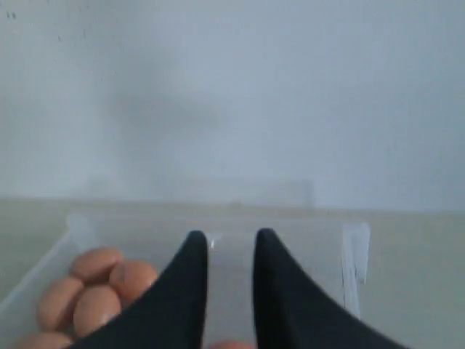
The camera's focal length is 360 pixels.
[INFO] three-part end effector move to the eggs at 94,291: left: 13 centimeters, down: 17 centimeters, forward: 18 centimeters
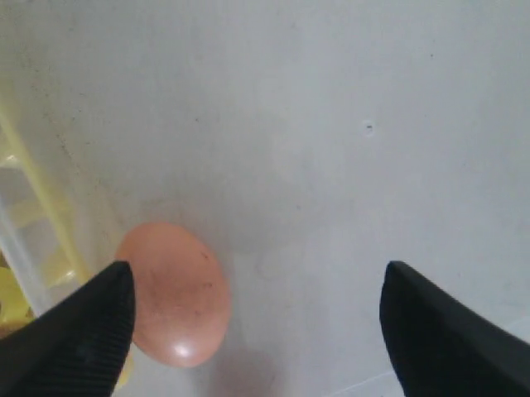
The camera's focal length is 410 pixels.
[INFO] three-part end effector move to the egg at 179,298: left: 3 centimeters, down: 1 centimeter, forward: 1 centimeter
